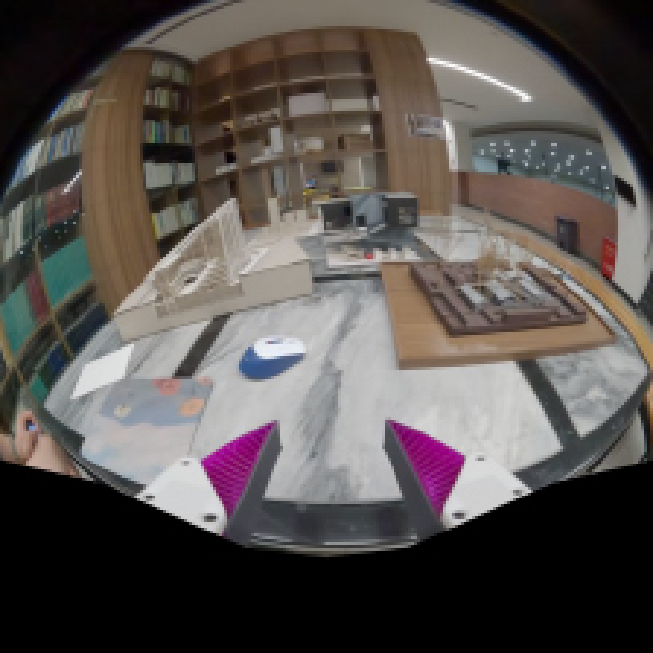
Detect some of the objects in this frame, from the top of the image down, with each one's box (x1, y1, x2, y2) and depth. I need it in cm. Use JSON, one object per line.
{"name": "white architectural model", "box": [146, 198, 265, 315], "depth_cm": 60.0}
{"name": "brown architectural model", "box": [411, 262, 586, 335], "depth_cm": 44.0}
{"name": "wooden board", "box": [382, 265, 615, 370], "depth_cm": 40.4}
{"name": "blue and white computer mouse", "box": [239, 335, 306, 379], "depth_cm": 38.0}
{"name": "gray floral mouse pad", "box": [82, 379, 213, 484], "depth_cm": 29.2}

